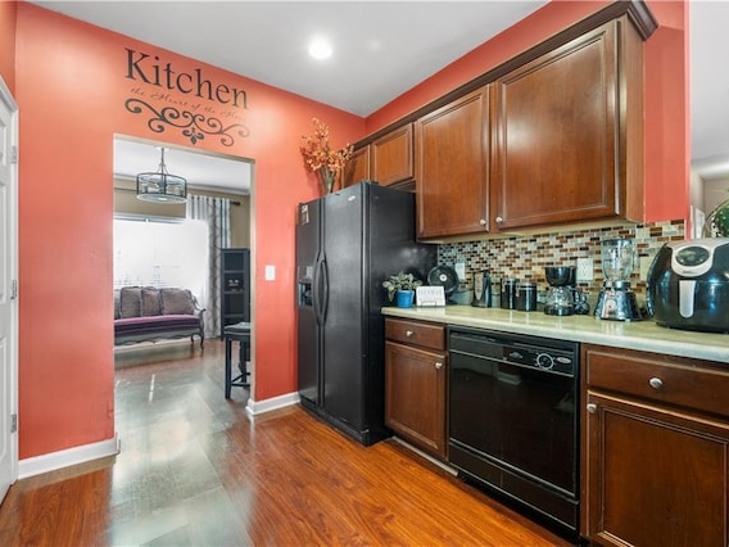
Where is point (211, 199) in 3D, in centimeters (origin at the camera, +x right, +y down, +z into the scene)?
(-270, -130, 621)

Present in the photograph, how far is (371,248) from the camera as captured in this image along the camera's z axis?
239cm

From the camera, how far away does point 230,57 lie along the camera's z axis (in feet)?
8.59

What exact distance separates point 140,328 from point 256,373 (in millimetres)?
3001

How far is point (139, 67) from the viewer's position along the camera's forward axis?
2.42m

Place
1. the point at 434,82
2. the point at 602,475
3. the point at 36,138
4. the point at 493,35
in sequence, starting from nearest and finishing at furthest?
the point at 602,475, the point at 36,138, the point at 493,35, the point at 434,82

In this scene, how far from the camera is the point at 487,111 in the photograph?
7.07 ft

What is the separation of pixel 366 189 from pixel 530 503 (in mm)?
1909

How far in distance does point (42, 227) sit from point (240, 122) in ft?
5.00

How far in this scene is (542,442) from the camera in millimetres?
1583

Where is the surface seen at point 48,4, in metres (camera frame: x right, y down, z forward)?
(-1.88, -1.60, 2.08)

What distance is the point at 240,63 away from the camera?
8.86 feet

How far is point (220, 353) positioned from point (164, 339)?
96 centimetres

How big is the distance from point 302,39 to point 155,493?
2.91 m

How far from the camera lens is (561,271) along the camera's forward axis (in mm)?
2005

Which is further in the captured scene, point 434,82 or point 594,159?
point 434,82

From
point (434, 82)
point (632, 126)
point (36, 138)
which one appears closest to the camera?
point (632, 126)

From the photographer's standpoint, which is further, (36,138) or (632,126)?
(36,138)

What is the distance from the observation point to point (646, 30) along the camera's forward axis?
1.74m

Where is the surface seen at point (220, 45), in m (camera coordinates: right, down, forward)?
(-1.02, -1.61, 2.49)

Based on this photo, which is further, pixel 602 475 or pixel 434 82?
pixel 434 82

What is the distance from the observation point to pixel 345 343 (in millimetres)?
2512

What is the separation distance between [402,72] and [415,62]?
6.1 inches
